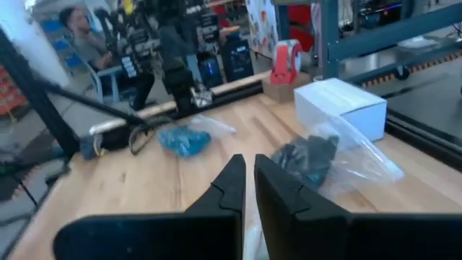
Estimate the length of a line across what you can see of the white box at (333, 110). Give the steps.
Actual size ≈ 18.5 cm
Endpoints: (295, 93), (383, 133)
Size in the image = √((383 - 295)² + (133 - 93)²) = 97 px
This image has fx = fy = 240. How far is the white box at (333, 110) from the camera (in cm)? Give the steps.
Distance = focal length × actual size / size in the image = 240 × 18.5 / 97 = 45.8 cm
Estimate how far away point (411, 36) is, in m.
1.38
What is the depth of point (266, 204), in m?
0.09
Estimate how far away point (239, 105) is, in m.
0.71
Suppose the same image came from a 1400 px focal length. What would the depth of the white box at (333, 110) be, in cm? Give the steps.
Distance = focal length × actual size / size in the image = 1400 × 18.5 / 97 = 267.0 cm
